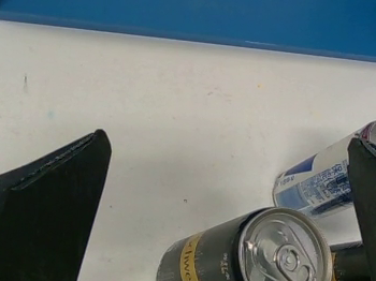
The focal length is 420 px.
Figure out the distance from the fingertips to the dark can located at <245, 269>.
0.087 metres.

